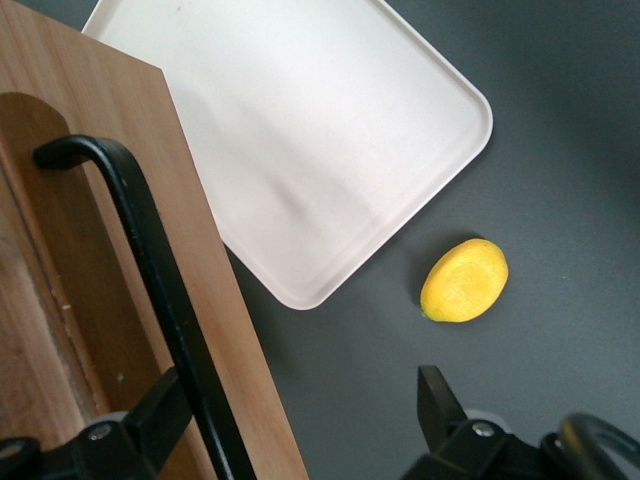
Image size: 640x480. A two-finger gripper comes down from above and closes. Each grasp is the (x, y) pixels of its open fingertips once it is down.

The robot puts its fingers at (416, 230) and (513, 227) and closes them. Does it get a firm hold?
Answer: No

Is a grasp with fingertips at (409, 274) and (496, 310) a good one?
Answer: Yes

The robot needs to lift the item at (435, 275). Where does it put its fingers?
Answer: [[424, 256], [497, 302]]

